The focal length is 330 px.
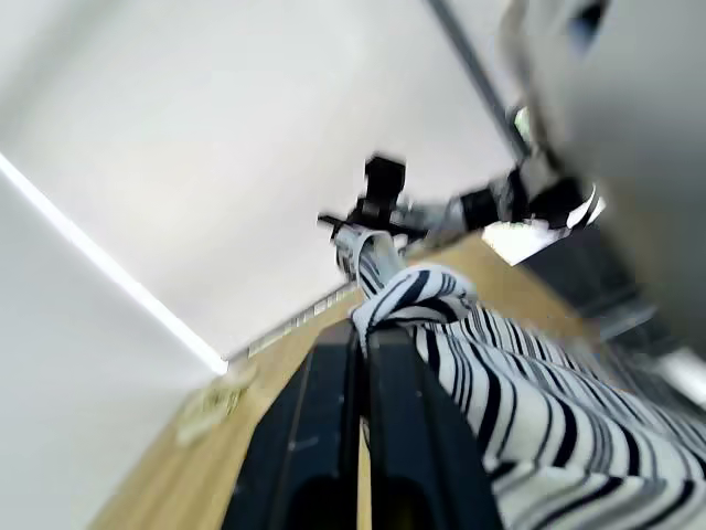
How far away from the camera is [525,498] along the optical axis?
101 millimetres

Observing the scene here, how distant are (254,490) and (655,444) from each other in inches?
6.34

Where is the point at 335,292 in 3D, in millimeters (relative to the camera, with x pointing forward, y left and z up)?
(1025, 65, -10)

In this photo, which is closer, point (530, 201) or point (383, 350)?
point (383, 350)

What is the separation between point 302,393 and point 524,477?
8.0cm

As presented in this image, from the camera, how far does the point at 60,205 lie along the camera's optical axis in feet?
3.033

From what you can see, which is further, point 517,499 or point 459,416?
point 517,499

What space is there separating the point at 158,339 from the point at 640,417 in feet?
3.667

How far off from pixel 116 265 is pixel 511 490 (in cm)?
118.3

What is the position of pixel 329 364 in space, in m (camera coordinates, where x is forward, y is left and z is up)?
(0.073, 0.006, -0.017)

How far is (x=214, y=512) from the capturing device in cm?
51.1

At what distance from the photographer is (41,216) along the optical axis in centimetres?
88.5

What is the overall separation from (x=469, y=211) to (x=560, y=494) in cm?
39.4

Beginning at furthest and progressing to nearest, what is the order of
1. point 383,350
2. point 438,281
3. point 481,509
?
point 438,281 → point 383,350 → point 481,509

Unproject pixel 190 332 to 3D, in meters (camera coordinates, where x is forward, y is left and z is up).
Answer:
(1.088, 0.543, -0.143)

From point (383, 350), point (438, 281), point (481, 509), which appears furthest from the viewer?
point (438, 281)

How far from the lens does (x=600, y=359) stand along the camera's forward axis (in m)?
0.203

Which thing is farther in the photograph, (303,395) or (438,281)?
(438,281)

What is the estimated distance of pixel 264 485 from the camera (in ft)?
0.171

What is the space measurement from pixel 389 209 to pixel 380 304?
13.14 inches

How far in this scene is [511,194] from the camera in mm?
427

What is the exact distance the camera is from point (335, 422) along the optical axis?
6.0 cm

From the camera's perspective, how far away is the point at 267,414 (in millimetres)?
63
